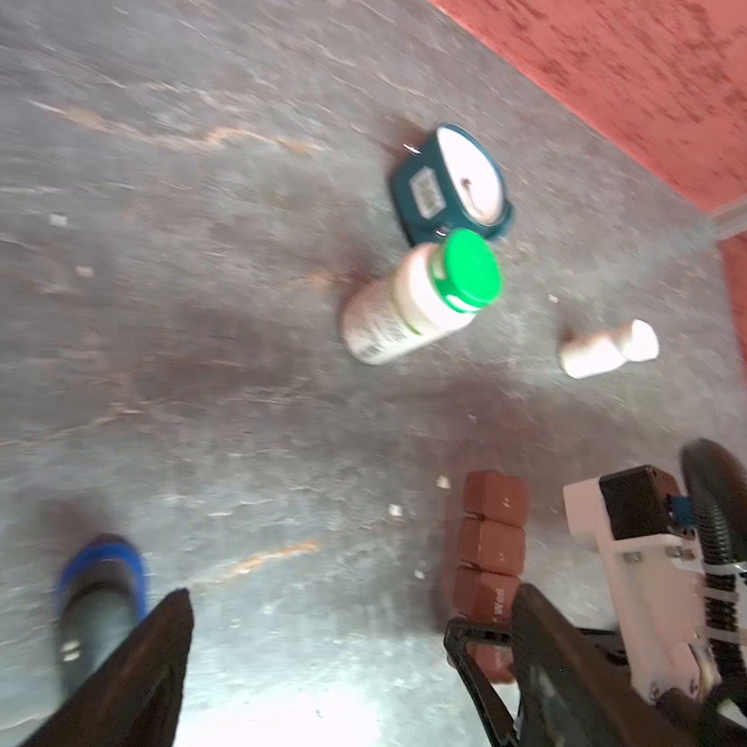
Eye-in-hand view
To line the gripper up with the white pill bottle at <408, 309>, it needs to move 35 millimetres to the right.
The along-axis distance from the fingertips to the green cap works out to 156 millimetres.
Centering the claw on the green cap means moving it 62 millimetres to the right and 32 millimetres up.
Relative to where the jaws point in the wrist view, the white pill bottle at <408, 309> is 9 millimetres up.
